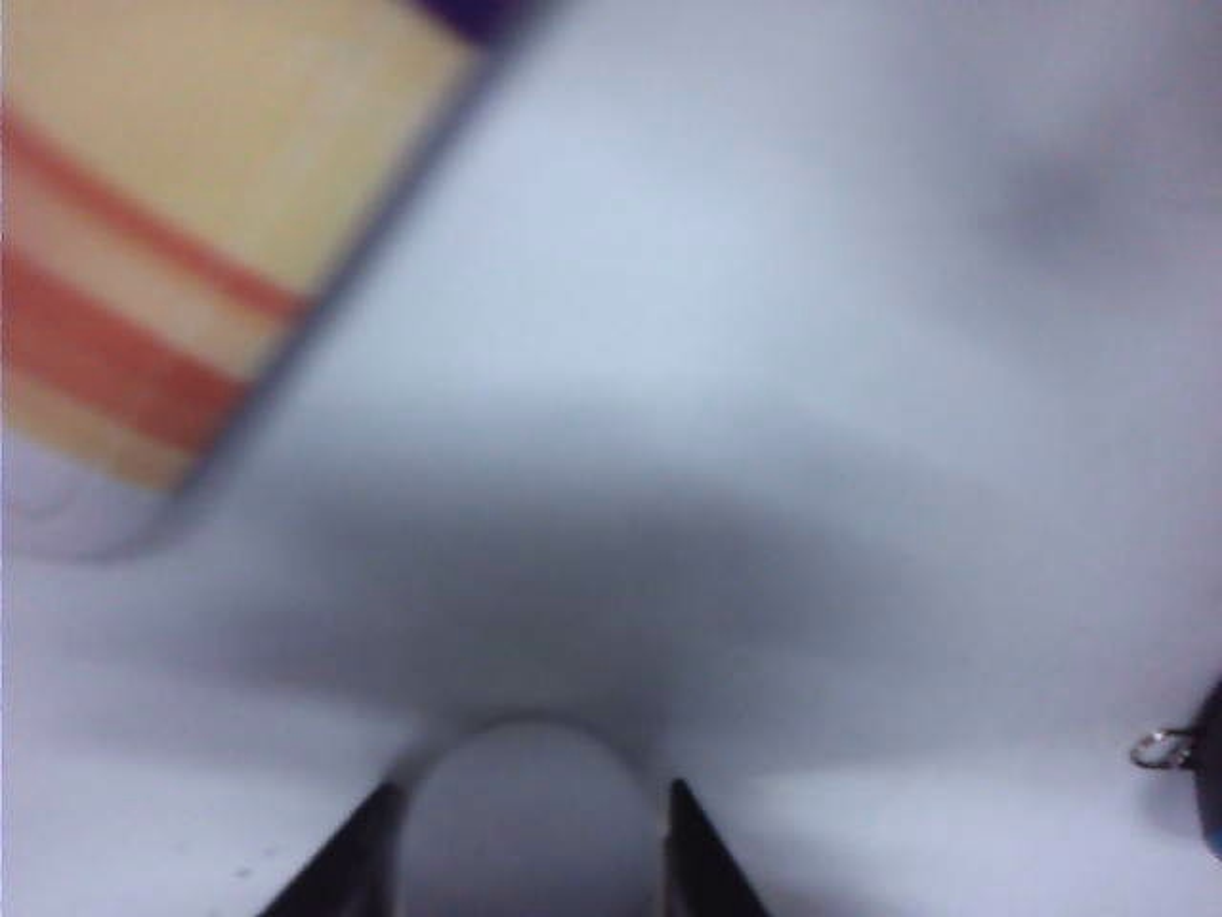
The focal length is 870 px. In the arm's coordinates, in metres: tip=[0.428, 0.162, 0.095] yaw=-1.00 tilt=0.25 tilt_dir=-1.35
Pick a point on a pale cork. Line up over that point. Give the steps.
Pale cork: at (527, 810)
Where the gripper would land: (540, 793)
Gap right in the picture ≈ -0.002 m
Gap up in the picture ≈ 0.006 m
Picture right, in the arm's axes = (cos(yaw), sin(yaw)) = (cos(-1.00), sin(-1.00)) = (0.540, -0.841)
Picture up, in the arm's axes = (-sin(yaw), cos(yaw)) = (0.841, 0.540)
Move = gap right × picture right + gap up × picture up = -0.002 × (0.540, -0.841) + 0.006 × (0.841, 0.540) = (0.004, 0.005) m
Target = tip + move = (0.428, 0.162) + (0.004, 0.005) = (0.432, 0.167) m
Distance to move = √(0.004² + 0.005²) = 0.006 m
Already lined up (within 0.02 m)? 0.006 < 0.02, so yes
